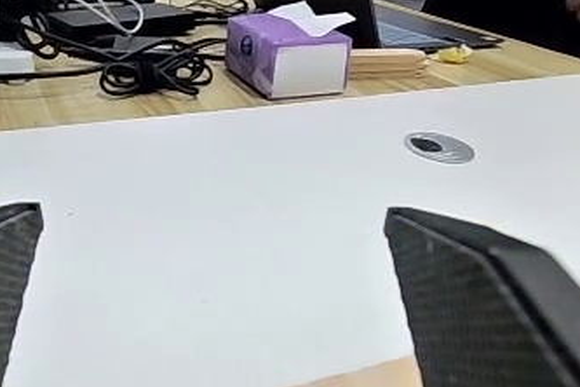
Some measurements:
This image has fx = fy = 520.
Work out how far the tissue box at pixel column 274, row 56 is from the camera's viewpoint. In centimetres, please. around 55.4 cm
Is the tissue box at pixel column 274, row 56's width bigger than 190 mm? no
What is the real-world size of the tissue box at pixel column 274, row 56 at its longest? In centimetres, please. around 14.7 cm
